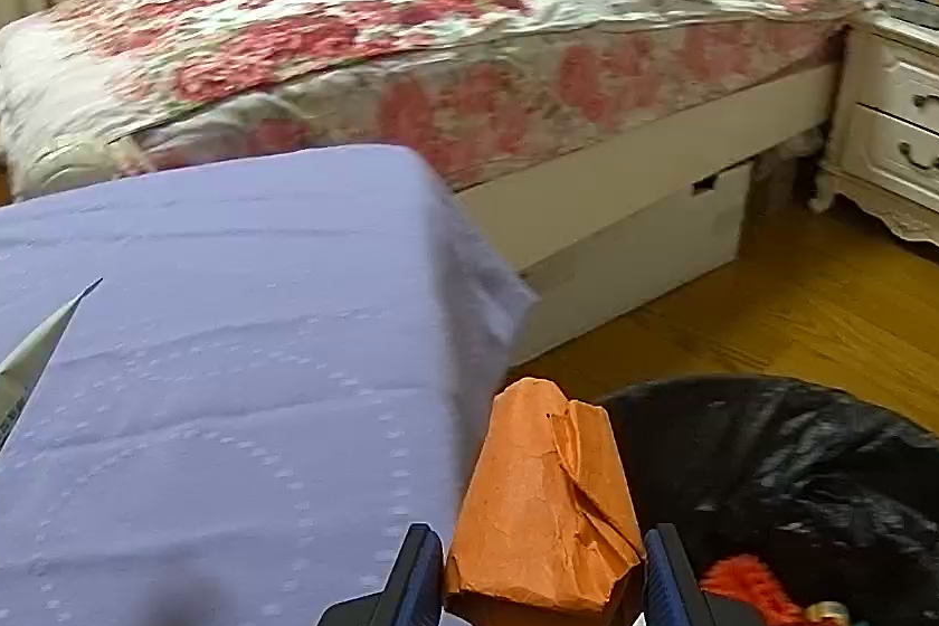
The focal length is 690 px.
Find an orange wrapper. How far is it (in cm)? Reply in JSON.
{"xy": [544, 559], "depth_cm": 11.0}
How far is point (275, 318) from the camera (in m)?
0.272
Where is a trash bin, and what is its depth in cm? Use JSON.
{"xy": [855, 503], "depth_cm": 32.4}
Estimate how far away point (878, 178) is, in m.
1.517
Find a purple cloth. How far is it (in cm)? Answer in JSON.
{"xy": [272, 387], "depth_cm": 24.0}
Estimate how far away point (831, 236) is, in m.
1.601
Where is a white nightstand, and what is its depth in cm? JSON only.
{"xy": [936, 140], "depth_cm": 136.3}
